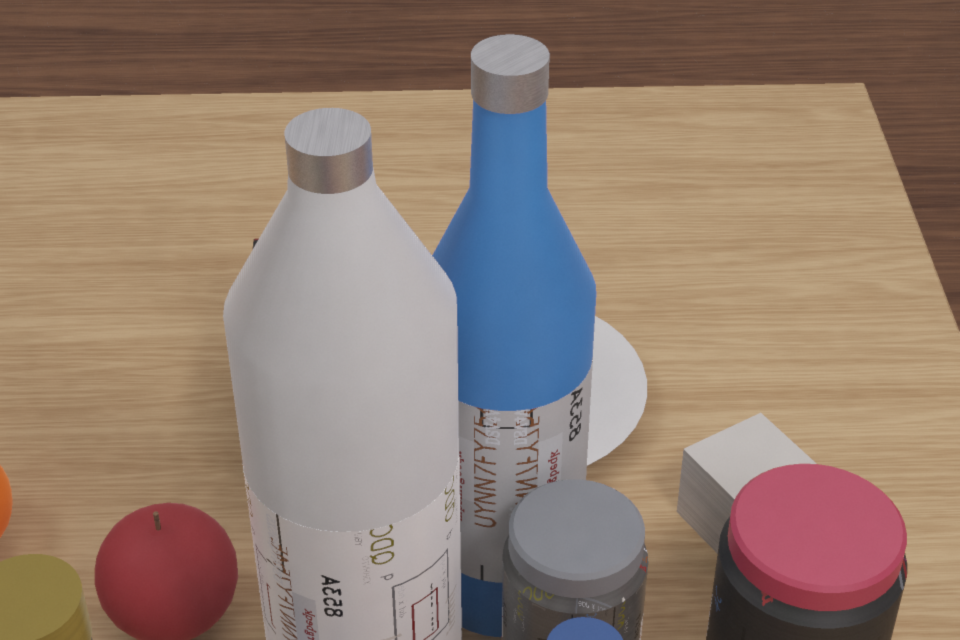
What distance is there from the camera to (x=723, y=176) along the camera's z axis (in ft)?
3.564

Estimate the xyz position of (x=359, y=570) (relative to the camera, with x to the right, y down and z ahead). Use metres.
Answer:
(-0.048, 0.099, 0.653)

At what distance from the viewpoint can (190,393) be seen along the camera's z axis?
0.927 meters

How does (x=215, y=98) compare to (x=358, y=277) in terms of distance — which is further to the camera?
(x=215, y=98)

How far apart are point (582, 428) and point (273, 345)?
189mm

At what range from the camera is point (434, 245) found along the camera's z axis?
1.030 metres

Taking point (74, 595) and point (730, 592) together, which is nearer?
point (74, 595)

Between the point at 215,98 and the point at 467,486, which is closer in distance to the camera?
the point at 467,486

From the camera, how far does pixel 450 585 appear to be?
69.8cm

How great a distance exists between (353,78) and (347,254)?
1883 millimetres

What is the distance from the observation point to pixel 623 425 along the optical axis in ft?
2.911

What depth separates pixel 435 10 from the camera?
257.9cm

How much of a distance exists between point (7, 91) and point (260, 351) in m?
1.938

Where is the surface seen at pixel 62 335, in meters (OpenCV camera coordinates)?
(-0.244, 0.009, 0.965)

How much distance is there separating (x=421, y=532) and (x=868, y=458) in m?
0.328

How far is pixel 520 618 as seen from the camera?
70.4 centimetres

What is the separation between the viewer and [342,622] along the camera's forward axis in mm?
674
